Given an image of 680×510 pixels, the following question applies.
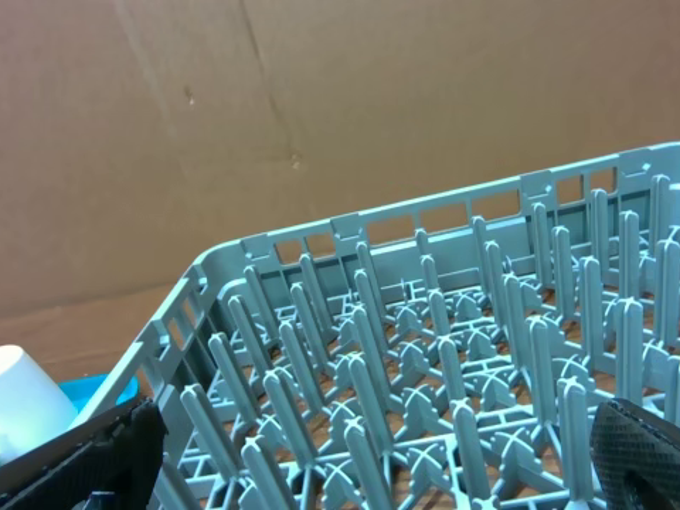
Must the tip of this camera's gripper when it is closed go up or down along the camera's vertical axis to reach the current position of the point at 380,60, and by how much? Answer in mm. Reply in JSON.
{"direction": "up", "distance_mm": 261}

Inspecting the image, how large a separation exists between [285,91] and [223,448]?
1.338 feet

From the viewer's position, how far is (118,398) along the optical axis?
30.4 centimetres

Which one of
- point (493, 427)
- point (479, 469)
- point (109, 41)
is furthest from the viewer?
point (109, 41)

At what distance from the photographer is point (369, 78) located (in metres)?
0.540

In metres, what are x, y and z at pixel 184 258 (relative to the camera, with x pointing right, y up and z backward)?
(-0.221, -0.005, -0.681)

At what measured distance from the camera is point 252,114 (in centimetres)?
57.6

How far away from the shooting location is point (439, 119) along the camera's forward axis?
1.807 ft

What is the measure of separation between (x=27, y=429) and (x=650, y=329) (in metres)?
0.516

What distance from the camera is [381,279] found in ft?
1.550

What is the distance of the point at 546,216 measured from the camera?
1.425 ft

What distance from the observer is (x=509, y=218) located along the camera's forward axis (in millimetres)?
440

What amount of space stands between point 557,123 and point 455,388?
0.383 metres

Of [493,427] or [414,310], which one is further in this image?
[414,310]

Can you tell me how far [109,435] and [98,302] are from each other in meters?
0.709

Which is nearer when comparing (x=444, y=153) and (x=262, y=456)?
(x=262, y=456)

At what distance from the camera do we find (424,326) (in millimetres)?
422

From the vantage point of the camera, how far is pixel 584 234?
0.437 metres

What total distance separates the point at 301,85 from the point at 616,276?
404mm

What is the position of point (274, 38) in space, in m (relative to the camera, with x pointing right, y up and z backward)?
(-0.075, 0.249, -0.535)

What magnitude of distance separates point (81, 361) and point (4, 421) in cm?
17.3

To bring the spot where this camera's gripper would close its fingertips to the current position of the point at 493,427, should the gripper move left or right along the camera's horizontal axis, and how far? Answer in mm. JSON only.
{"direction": "right", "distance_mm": 94}

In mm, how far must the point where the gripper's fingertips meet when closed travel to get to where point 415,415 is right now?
248

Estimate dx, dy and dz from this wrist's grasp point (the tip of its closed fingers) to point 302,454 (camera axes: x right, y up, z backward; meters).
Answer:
(-0.032, -0.099, -0.216)

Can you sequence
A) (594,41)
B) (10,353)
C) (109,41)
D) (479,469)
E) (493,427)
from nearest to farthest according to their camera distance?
(479,469)
(493,427)
(10,353)
(594,41)
(109,41)

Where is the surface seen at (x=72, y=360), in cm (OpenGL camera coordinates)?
(-31.6, -12.6, -57.1)

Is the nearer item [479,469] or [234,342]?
[479,469]
